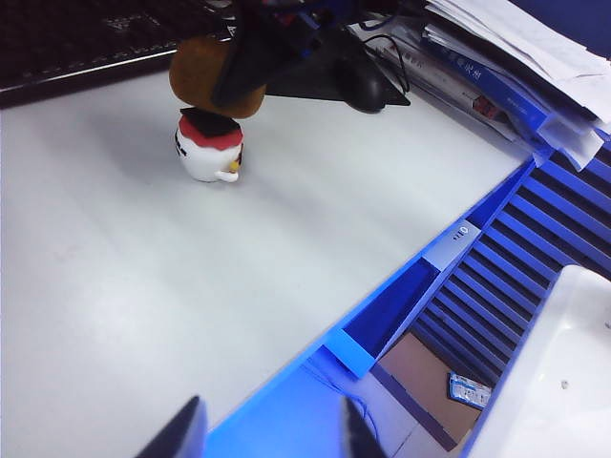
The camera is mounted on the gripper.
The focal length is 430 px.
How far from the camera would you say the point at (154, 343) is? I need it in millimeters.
255 millimeters

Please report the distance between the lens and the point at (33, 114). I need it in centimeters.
36.8 centimeters

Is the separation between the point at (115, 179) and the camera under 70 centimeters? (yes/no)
yes

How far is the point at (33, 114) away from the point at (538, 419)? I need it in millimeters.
450 millimeters

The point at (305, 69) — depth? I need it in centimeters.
60.8 centimeters

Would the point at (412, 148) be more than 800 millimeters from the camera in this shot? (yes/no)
no

